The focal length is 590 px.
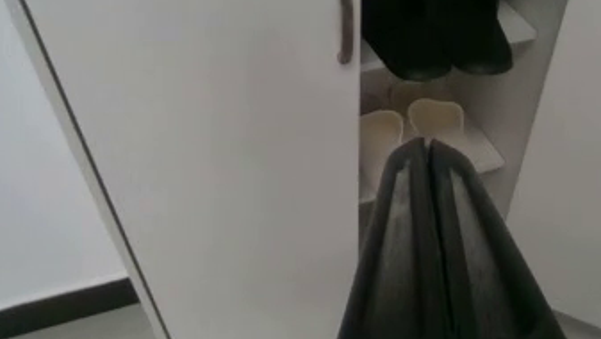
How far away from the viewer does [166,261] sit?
21.84 inches

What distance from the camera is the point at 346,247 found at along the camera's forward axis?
62.9cm

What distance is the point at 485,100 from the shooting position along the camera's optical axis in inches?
28.61

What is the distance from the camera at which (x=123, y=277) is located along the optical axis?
934 mm

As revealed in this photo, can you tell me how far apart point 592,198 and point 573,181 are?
3.1cm

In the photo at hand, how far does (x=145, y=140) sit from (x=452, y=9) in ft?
1.087

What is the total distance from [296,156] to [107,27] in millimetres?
189

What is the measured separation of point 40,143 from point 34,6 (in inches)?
16.25

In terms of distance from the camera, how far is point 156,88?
43.3 cm

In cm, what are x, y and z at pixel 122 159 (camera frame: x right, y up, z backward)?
(-13.1, 0.7, -46.3)

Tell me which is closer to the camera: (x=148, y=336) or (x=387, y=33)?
(x=387, y=33)

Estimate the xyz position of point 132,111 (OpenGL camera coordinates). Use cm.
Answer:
(-11.7, 4.1, -43.9)

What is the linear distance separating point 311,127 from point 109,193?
0.167 meters

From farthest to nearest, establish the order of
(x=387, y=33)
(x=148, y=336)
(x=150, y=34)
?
(x=148, y=336) → (x=387, y=33) → (x=150, y=34)

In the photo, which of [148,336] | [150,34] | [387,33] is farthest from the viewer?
[148,336]

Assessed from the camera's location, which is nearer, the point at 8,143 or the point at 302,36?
the point at 302,36

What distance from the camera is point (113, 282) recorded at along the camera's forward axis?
0.934m

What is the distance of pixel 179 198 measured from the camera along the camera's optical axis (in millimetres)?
509

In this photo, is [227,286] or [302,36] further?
[227,286]

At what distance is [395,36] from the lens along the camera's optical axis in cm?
56.0

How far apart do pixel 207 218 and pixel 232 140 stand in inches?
3.48

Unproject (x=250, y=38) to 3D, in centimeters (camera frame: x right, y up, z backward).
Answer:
(-3.4, 9.3, -42.8)

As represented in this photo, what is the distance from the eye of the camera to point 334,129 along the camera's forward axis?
51.0 cm
